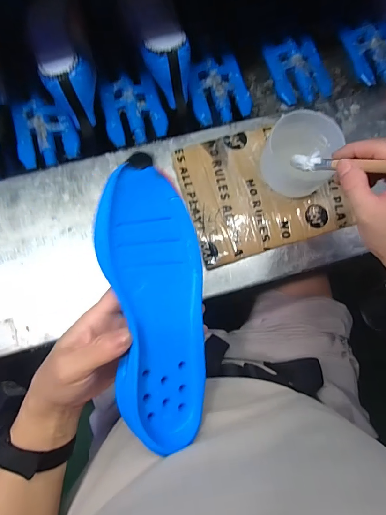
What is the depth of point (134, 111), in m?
0.517
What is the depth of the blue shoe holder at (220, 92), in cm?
54.1
